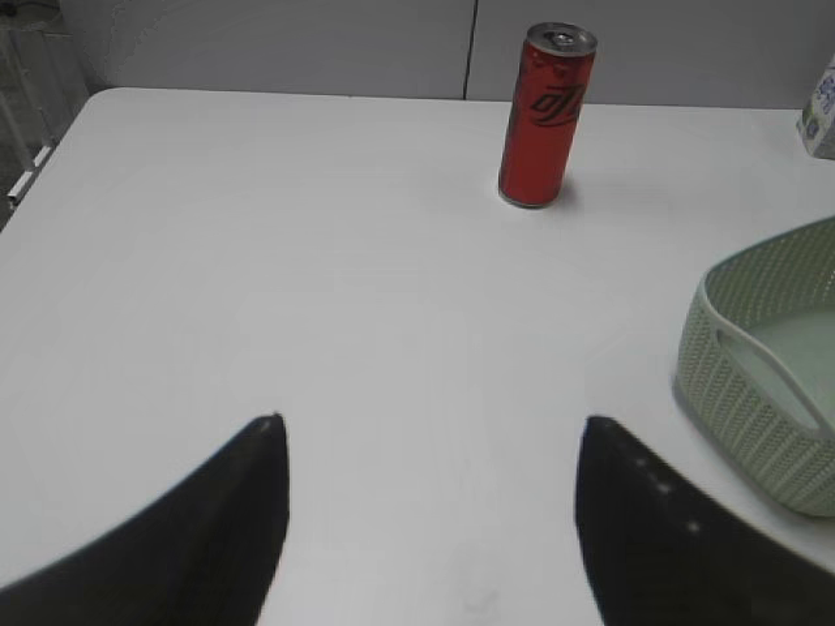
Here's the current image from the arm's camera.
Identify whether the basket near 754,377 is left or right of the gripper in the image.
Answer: Relative to my fingers, the basket near 754,377 is on my right.
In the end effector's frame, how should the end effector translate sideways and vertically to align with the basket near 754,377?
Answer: Aligning the claw with the basket near 754,377 in the end effector's frame takes 18.0 centimeters right and 9.5 centimeters down.
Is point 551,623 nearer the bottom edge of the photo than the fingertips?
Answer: Yes.
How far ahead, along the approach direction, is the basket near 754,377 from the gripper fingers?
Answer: Ignoring sideways offset, the basket near 754,377 is ahead of the fingertips along the gripper's axis by 21.8 centimeters.
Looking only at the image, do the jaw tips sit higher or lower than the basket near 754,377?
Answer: The jaw tips are lower in the image.
